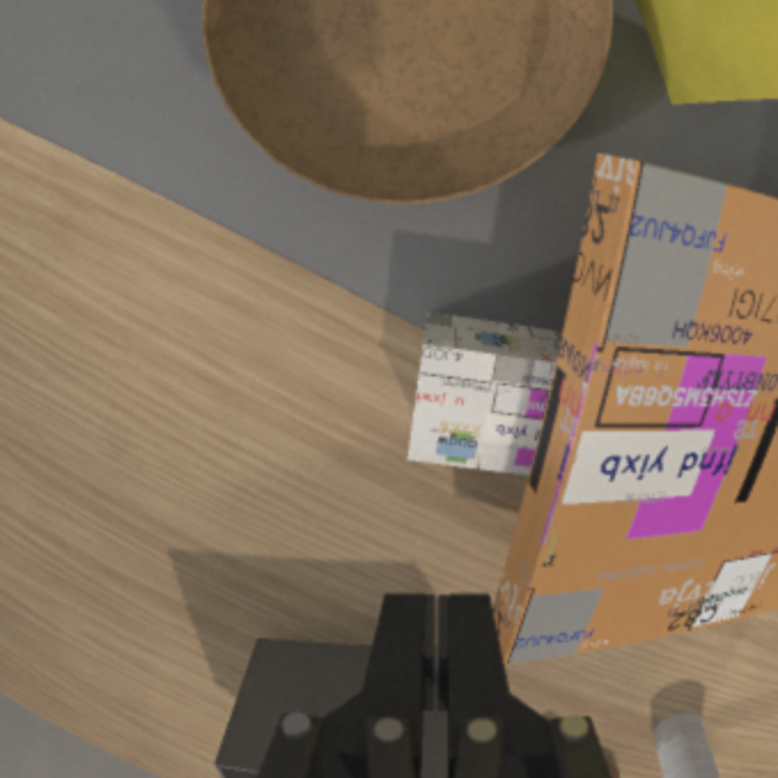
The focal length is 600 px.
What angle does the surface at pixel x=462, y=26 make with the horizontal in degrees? 0
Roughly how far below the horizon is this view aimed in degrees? 65
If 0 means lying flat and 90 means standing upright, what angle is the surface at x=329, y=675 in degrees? 90
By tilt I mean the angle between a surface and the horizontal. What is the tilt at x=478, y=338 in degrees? 90
